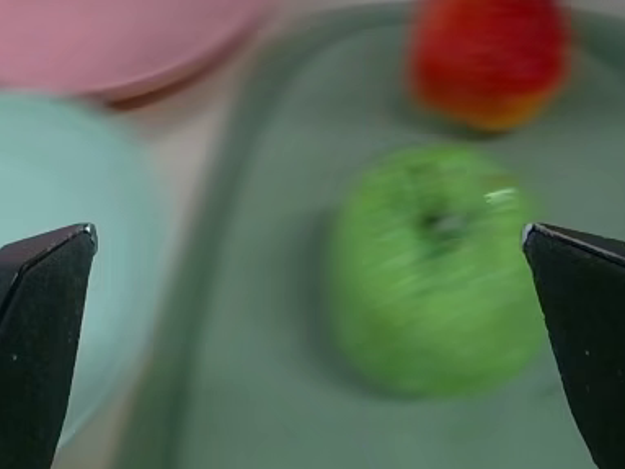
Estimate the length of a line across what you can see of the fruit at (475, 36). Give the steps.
Actual size: about 5.7 cm
Edge pixels: (414, 31), (568, 44)
Apparent size = sqrt((568 - 414)^2 + (44 - 31)^2) = 155 px
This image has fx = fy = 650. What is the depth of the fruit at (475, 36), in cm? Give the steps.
Depth = focal length * actual size / apparent size = 650 * 5.7 / 155 = 23.9 cm
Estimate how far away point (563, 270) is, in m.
0.092
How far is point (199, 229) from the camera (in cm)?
26.0
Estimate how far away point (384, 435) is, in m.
0.204
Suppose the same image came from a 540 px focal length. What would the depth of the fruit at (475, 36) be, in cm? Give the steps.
Depth = focal length * actual size / apparent size = 540 * 5.7 / 155 = 19.9 cm
